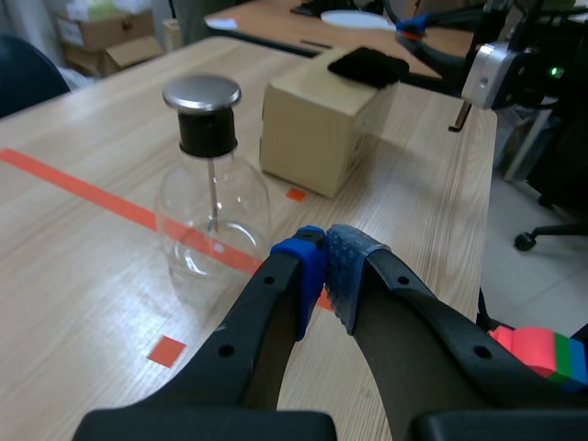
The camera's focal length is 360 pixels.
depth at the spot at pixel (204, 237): 27.1 centimeters
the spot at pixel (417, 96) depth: 65.6 centimeters
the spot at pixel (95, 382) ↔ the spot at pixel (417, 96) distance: 64.8 centimeters
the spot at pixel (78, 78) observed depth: 188.5 centimeters
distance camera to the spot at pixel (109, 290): 29.3 centimeters
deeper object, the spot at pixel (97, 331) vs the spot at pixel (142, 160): The spot at pixel (142, 160)
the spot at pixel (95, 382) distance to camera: 24.0 centimeters
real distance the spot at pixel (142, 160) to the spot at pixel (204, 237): 21.1 centimeters
